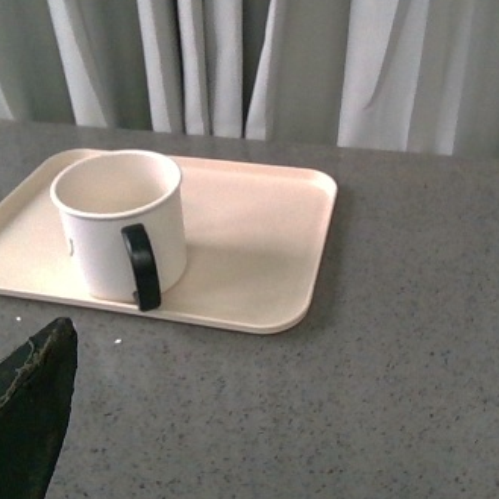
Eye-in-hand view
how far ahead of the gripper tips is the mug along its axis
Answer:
about 13.9 inches
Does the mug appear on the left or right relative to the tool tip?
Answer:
left
